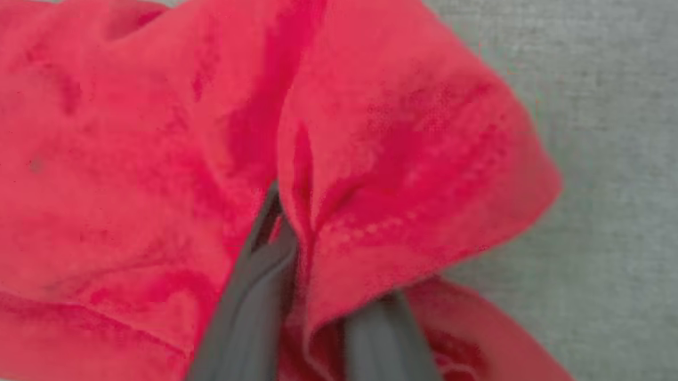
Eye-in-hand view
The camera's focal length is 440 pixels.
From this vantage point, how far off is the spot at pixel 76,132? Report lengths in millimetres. I'd estimate 140 millimetres.
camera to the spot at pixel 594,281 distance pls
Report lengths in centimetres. 12.9 centimetres.
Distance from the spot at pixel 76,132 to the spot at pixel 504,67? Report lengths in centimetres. Close to 13.9 centimetres.
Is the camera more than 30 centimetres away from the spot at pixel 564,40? No
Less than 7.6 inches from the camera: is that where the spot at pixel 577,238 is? Yes
